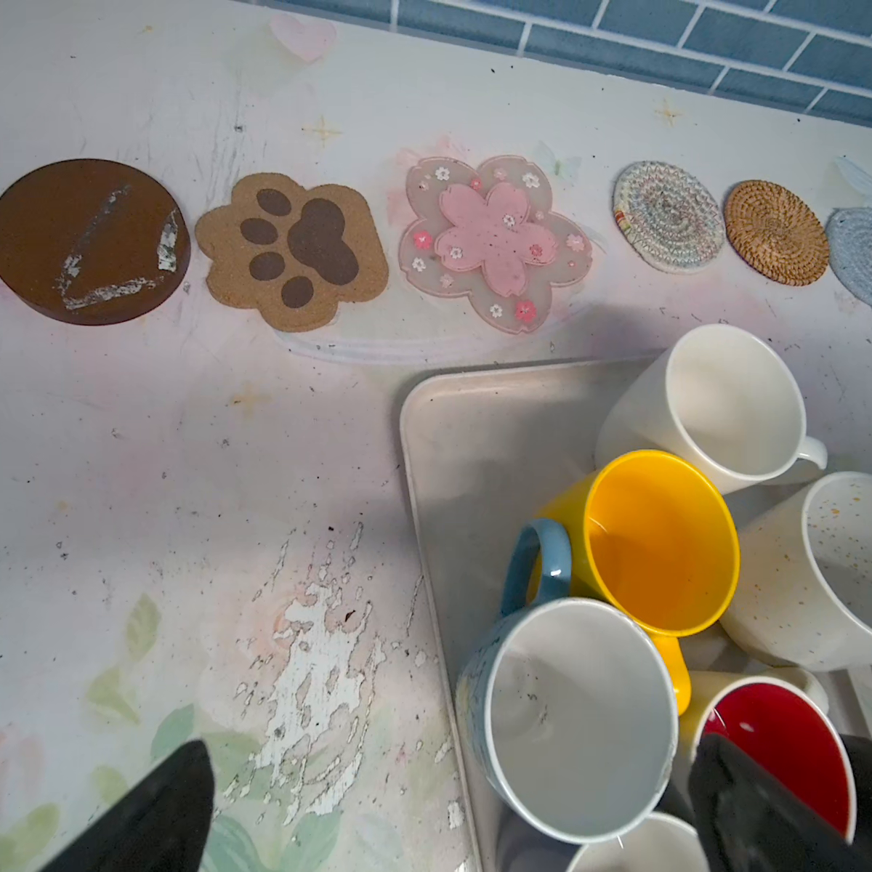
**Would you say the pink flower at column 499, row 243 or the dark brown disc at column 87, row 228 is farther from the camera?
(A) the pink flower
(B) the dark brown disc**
A

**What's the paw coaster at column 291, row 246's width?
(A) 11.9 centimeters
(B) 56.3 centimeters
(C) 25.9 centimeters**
A

